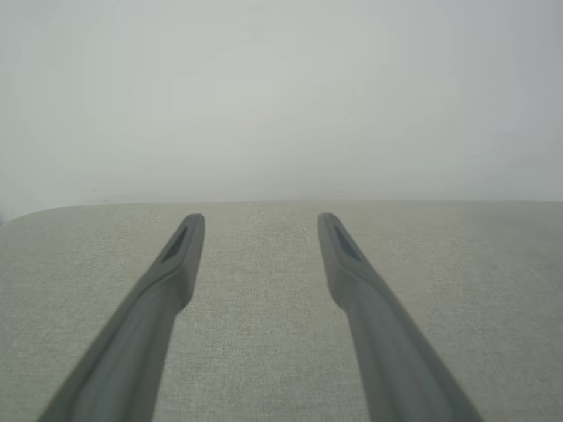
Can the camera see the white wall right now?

Yes.

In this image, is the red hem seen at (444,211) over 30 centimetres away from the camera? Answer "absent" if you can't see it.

absent

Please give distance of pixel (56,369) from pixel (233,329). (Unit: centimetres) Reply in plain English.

Measured in 3D, the distance from pixel (56,369) to pixel (233,329) is 13.4 centimetres.

